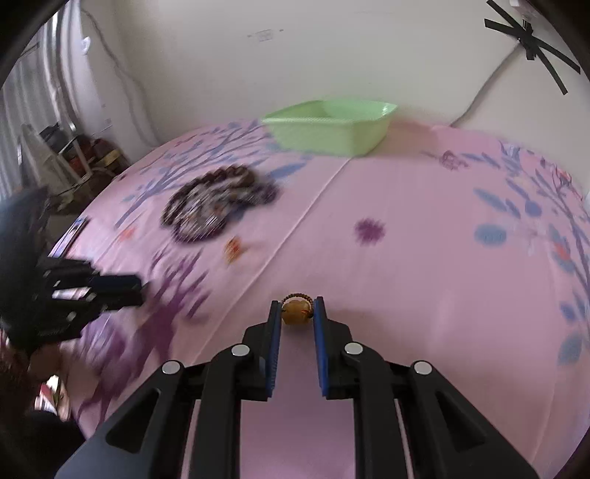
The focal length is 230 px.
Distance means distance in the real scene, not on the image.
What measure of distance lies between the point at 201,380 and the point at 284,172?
0.782 feet

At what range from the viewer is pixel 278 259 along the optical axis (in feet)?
0.549

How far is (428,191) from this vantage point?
19.4 centimetres

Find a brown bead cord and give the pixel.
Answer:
(296, 311)

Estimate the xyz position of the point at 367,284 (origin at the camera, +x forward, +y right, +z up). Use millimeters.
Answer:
(140, 46, -21)

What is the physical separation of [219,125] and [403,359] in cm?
63.9

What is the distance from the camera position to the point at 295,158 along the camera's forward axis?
11.07 inches

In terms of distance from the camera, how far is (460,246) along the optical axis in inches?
5.61

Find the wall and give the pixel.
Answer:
(430, 61)

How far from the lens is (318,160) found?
0.267m

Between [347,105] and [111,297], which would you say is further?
[347,105]

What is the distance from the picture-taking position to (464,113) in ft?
0.846

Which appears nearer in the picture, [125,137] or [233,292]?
[233,292]

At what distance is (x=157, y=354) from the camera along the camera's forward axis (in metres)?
0.129

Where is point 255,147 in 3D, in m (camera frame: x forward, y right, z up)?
(0.344, -0.067, 0.173)

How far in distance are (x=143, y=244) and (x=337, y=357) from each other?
244mm

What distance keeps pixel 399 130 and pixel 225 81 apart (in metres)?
0.412

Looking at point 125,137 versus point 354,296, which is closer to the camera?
point 354,296

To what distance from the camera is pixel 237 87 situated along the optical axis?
16.52 inches
